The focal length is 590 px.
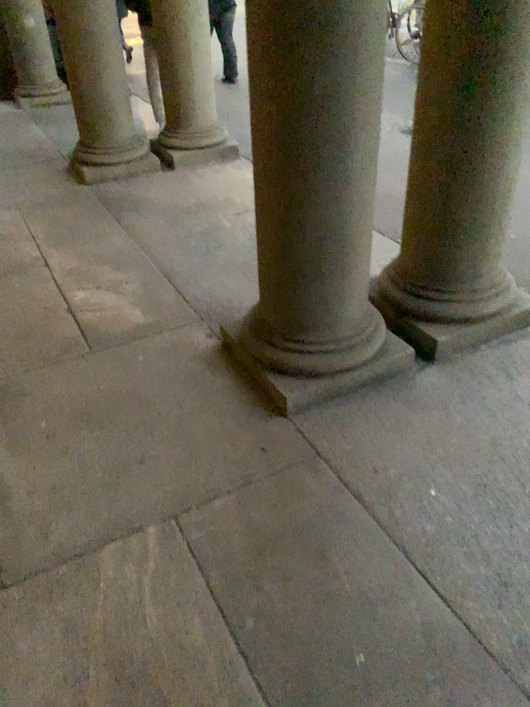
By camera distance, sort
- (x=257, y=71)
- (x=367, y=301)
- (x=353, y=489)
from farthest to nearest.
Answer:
(x=367, y=301)
(x=353, y=489)
(x=257, y=71)

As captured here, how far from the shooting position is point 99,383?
2295 millimetres

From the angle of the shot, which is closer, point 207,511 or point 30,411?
point 207,511

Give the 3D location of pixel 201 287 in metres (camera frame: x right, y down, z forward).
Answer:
(-0.31, -0.29, 2.93)

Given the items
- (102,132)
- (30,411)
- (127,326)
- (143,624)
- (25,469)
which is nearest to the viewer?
(143,624)

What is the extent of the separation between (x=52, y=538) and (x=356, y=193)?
141 centimetres

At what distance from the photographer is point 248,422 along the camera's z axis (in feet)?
6.84

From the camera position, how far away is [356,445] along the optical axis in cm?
198

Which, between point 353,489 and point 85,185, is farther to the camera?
point 85,185

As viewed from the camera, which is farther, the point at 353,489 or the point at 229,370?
the point at 229,370

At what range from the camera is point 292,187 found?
184cm

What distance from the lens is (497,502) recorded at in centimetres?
175

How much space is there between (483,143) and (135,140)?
10.1 ft

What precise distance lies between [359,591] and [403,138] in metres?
1.61

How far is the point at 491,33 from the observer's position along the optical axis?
6.17 feet

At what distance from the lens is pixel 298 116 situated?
1714 mm

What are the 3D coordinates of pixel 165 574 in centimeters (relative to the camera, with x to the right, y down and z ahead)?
(-26, 62, 158)

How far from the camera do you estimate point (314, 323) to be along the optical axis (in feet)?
6.89

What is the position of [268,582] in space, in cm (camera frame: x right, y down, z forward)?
(1, 63, 155)

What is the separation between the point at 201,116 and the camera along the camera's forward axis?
4527 mm

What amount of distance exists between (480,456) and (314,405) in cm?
58

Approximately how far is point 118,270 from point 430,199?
1.67m

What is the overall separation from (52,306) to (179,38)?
8.53 ft
